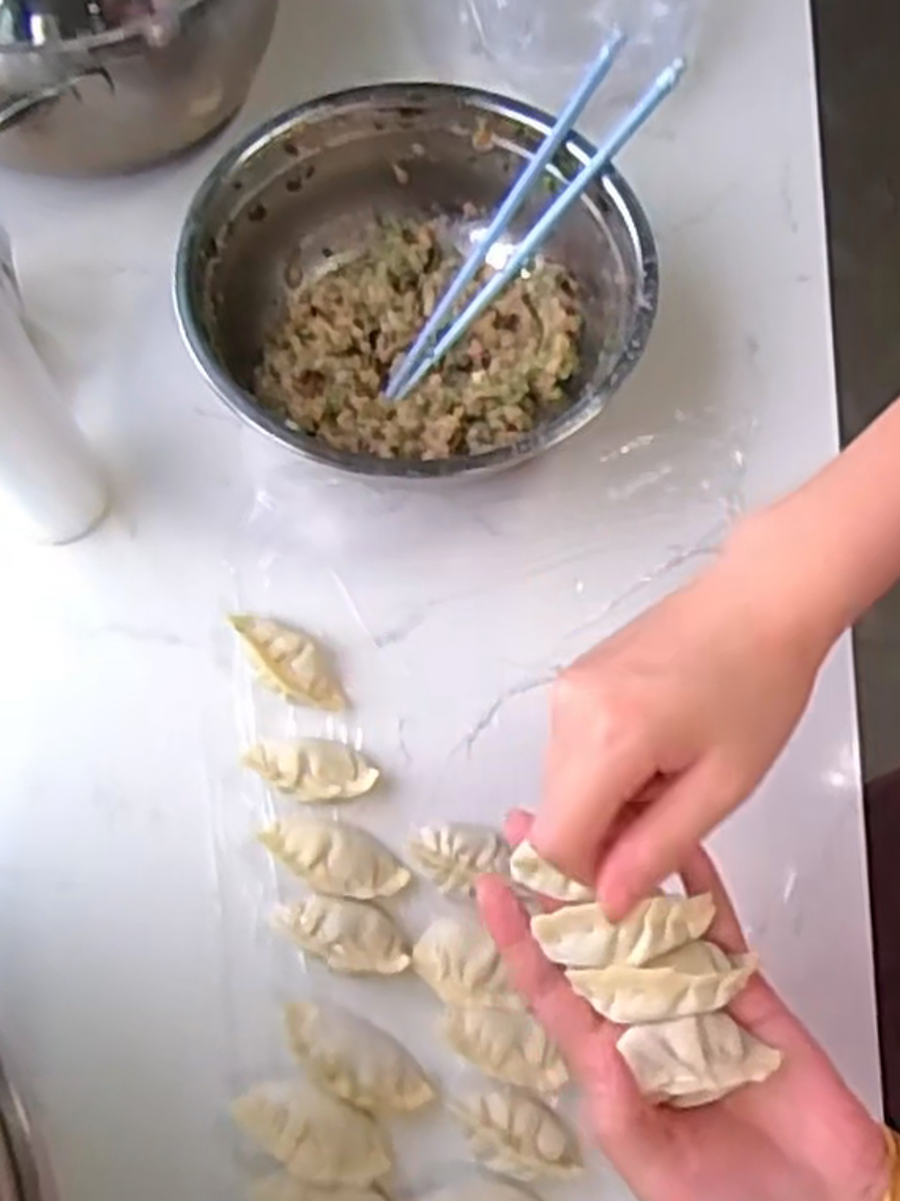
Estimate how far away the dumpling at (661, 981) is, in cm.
35.0
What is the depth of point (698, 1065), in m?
0.335
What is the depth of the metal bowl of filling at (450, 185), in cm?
53.7
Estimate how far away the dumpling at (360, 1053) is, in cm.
45.0
